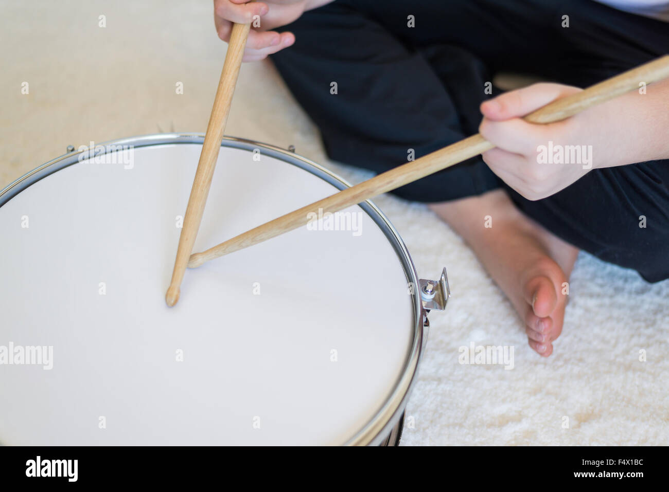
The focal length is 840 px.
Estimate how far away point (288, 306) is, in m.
0.597
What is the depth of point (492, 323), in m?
0.828
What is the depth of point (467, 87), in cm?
91.8
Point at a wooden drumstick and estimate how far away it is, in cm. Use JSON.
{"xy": [207, 158], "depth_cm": 61.4}
